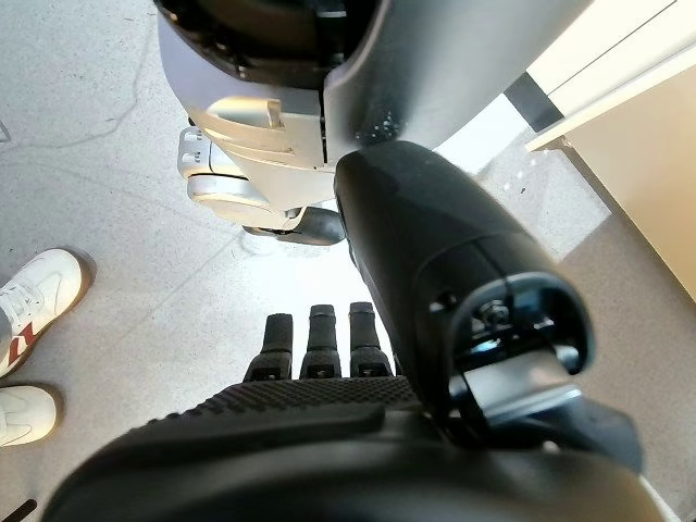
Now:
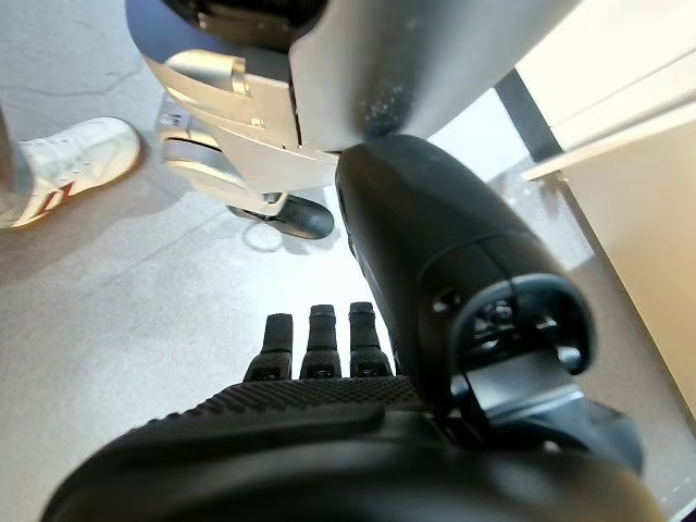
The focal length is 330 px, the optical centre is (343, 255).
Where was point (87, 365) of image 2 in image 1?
[138, 401]
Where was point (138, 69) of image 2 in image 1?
[133, 109]
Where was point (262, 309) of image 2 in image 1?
hidden
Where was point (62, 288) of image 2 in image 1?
[102, 331]
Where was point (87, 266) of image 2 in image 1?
[122, 307]
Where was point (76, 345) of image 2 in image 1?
[124, 383]
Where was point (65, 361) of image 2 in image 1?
[117, 400]
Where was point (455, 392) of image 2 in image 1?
on the gripper
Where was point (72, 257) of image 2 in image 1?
[106, 300]
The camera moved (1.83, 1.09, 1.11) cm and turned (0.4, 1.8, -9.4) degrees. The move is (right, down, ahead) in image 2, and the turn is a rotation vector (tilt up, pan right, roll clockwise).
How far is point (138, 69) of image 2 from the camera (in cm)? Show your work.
Match in image 1: (133, 109)
Lens distortion: small
With the camera's turn undone = (133, 109) rotated by (-0.4, -1.8, 9.4) degrees = (146, 75)
Disparity in x = 146 - 138 = 8 px, too small to triangulate
Estimated depth ≈ 71.9 cm
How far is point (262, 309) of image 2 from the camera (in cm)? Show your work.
Match in image 1: hidden, so can't triangulate
Estimated depth ≈ 70.7 cm
